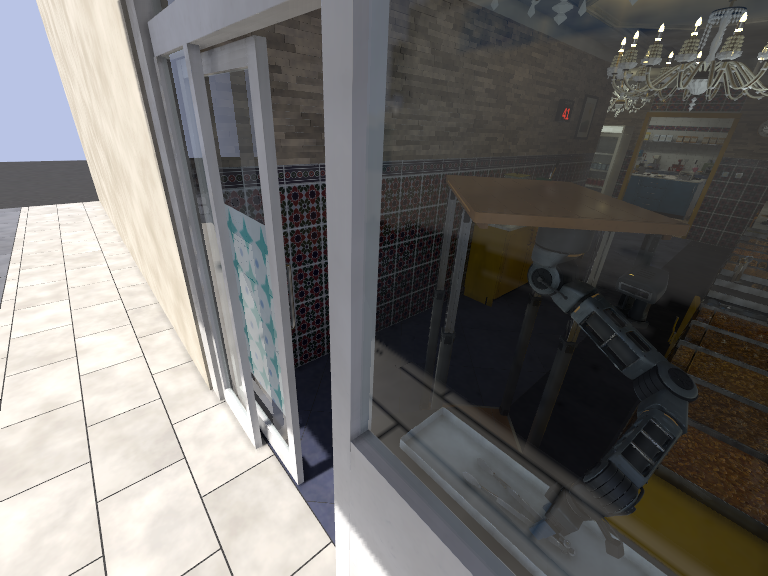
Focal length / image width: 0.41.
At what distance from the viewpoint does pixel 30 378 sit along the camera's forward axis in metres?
2.439

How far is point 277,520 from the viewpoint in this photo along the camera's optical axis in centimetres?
165.9

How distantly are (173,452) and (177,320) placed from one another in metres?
1.157

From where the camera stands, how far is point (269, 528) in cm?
162.5

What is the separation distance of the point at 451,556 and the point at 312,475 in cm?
133.4

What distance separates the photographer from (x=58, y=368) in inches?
100.21

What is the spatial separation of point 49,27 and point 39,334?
16.785 feet

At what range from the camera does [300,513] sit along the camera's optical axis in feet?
5.556

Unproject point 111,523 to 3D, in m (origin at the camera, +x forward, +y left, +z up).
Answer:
(1.612, 1.297, -1.121)

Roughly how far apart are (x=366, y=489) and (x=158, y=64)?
1870 millimetres

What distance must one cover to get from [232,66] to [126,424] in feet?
7.173

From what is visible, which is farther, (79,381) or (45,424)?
(79,381)

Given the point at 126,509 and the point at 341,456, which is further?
the point at 126,509

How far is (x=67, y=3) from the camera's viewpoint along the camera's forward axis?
9.118ft

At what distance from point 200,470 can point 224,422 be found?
334mm

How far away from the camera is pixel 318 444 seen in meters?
2.058

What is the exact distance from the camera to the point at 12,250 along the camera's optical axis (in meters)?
4.546

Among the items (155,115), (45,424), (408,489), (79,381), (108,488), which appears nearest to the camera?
(408,489)

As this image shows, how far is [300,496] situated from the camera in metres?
1.770

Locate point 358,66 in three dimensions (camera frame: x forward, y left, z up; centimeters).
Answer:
(58.9, 4.4, 38.5)

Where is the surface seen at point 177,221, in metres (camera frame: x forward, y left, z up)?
(1.854, 1.131, 0.364)

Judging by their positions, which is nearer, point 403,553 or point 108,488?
point 403,553

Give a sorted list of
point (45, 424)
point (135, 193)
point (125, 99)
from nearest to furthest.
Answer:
point (125, 99)
point (45, 424)
point (135, 193)
